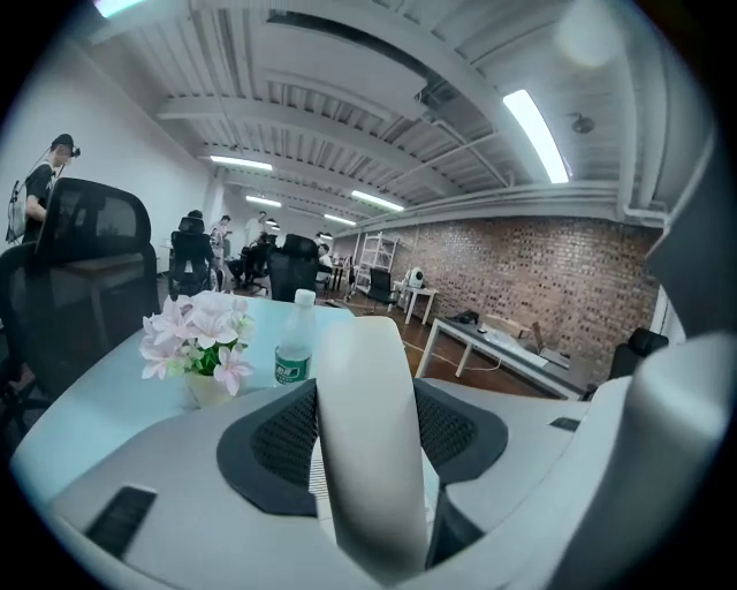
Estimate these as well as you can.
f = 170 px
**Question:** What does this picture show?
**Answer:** A wide fisheye view of an office-like room with a potted bunch of pale pink flowers and a clear bottle on a table, dark chairs, and several people in the background.

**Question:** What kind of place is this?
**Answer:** It is a large indoor workspace with a brick wall and exposed ceiling beams.

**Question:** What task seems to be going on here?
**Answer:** Unclear, perhaps handling items on a table

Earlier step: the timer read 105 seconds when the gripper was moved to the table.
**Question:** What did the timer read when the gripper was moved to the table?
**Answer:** 105 seconds

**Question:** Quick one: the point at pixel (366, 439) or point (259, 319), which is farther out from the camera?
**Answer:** point (259, 319)

